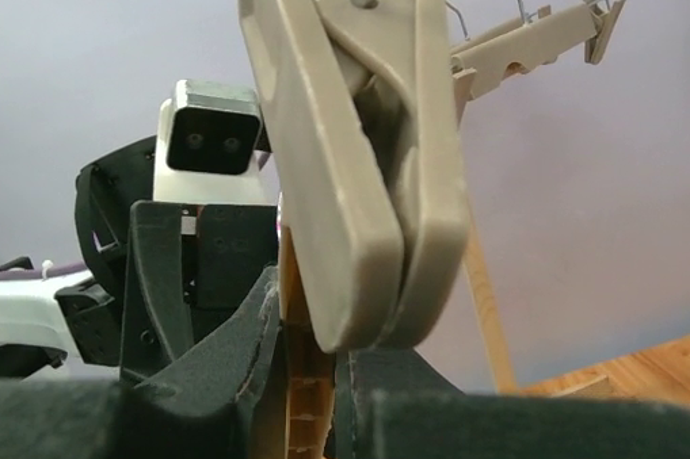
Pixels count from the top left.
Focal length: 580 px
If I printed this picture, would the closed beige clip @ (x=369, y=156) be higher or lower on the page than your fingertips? In the picture, the closed beige clip @ (x=369, y=156) appears higher than the fingertips.
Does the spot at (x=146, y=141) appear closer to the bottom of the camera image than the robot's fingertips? No.
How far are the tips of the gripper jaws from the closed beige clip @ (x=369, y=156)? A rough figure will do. 9cm, roughly.
